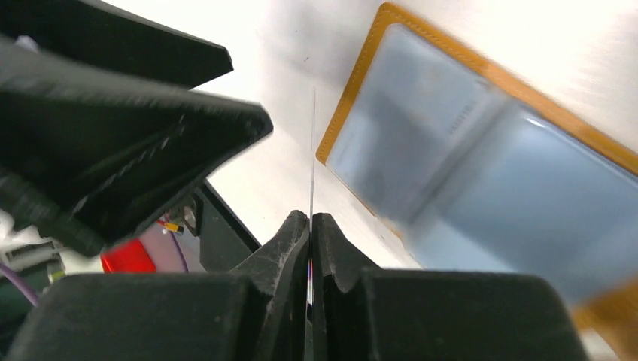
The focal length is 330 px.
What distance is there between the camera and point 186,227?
0.47 metres

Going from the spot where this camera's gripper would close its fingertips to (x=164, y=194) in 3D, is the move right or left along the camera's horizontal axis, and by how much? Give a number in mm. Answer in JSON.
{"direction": "left", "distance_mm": 59}

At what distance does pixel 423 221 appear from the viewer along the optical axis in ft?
0.57

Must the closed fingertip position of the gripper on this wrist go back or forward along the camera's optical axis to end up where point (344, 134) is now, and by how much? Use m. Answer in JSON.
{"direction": "forward", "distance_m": 0.056}

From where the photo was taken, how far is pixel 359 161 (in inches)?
7.79

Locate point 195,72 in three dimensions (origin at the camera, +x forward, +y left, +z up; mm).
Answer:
(179, 67, 59)

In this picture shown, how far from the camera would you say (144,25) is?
155mm

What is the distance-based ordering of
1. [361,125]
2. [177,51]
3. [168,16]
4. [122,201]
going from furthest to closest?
[168,16] → [361,125] → [177,51] → [122,201]

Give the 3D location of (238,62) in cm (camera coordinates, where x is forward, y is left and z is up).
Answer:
(26.6, 6.4, 9.6)

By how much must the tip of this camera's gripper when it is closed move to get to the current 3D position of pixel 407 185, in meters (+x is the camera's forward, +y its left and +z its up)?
(0.024, -0.051, 0.015)

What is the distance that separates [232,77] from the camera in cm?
27.8

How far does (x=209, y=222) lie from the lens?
1.340 feet

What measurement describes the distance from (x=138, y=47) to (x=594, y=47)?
0.631ft

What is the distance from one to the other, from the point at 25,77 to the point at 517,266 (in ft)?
0.61

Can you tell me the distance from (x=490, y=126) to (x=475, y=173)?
22 millimetres

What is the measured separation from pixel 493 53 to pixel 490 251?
0.09 m

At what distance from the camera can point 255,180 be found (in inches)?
11.87

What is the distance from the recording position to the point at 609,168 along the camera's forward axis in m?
0.12

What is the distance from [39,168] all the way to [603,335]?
0.21 meters

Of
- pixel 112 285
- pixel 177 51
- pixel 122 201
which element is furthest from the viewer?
pixel 177 51

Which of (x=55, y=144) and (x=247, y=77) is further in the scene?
(x=247, y=77)

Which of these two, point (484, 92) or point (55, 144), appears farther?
point (484, 92)

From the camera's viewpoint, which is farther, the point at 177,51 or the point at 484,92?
the point at 177,51

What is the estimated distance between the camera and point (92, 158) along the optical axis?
0.11 m

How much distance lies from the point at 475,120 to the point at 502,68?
0.079 feet

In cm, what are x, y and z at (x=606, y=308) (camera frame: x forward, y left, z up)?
(12.6, -11.4, -5.1)

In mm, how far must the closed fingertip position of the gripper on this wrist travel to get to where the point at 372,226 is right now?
74
